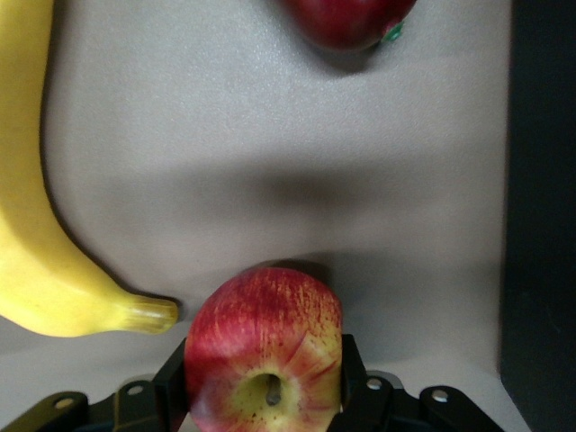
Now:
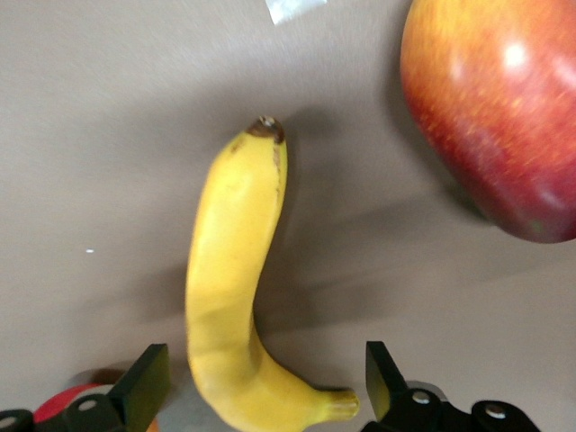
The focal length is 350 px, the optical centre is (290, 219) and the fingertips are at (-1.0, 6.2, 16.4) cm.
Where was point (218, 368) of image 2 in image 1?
out of view
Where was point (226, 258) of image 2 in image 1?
out of view
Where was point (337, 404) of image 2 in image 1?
[142, 309]
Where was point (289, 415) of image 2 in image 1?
[56, 296]
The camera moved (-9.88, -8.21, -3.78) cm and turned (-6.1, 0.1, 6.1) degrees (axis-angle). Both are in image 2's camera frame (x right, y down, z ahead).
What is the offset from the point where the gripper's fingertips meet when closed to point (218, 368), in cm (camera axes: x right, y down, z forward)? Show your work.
Same point in image 1: out of view, so can't triangulate
Depth by eye ≈ 16.5 cm
Right of the camera = (x - centre x) × depth / focal length = (218 - 290) × 16.5 / 350 = -3.4 cm
Down from the camera = (y - centre y) × depth / focal length = (368 - 219) × 16.5 / 350 = 7.0 cm
From the fingertips = (right, down, depth) - fingertips = (-3.4, 7.0, 16.5) - (-1.0, 6.2, 16.4) = (-2.4, 0.8, 0.1) cm
Would closing now pinch that exact spot? maybe
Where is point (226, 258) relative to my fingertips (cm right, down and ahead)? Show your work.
Same point in image 1: out of view, so can't triangulate
Depth by eye ≈ 14.5 cm
Right of the camera = (x - centre x) × depth / focal length = (226 - 290) × 14.5 / 350 = -2.7 cm
Down from the camera = (y - centre y) × depth / focal length = (258 - 219) × 14.5 / 350 = 1.6 cm
From the fingertips = (right, down, depth) - fingertips = (-2.7, 1.6, 14.5) - (-1.0, 6.2, 16.4) = (-1.7, -4.6, -1.9) cm
Would closing now pinch that exact spot? no
